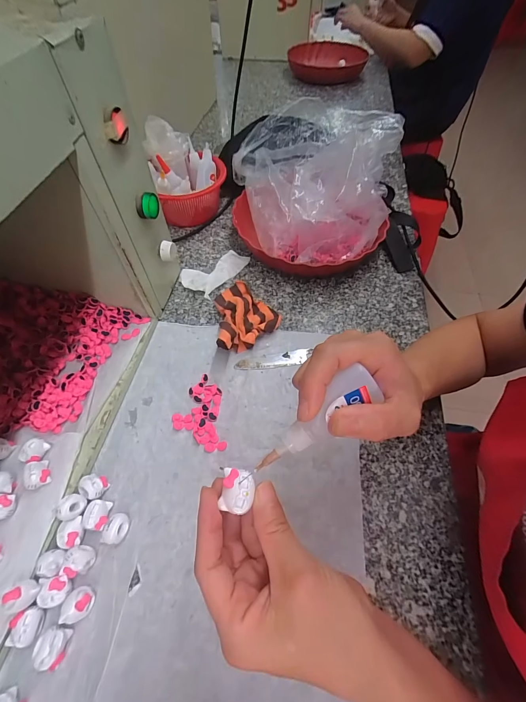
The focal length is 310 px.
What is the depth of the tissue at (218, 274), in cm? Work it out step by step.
Edge pixels: (187, 289), (234, 251)
Real size ~ 9.5 cm
Apparent size = sqrt((234 - 187)**2 + (289 - 251)**2) = 60 px
Depth = focal length * real size / apparent size = 310 * 9.5 / 60 = 49.1 cm
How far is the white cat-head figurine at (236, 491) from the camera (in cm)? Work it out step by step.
Edge pixels: (242, 469), (234, 515)
Real size ~ 2.9 cm
Apparent size = sqrt((242 - 234)**2 + (515 - 469)**2) = 47 px
Depth = focal length * real size / apparent size = 310 * 2.9 / 47 = 19.1 cm
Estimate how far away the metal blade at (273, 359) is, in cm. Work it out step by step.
Edge pixels: (234, 368), (310, 355)
Real size ~ 10.2 cm
Apparent size = sqrt((310 - 234)**2 + (368 - 355)**2) = 77 px
Depth = focal length * real size / apparent size = 310 * 10.2 / 77 = 41.1 cm
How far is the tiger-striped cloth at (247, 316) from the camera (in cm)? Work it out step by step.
Edge pixels: (217, 344), (268, 305)
Real size ~ 8.9 cm
Apparent size = sqrt((268 - 217)**2 + (344 - 305)**2) = 64 px
Depth = focal length * real size / apparent size = 310 * 8.9 / 64 = 43.1 cm
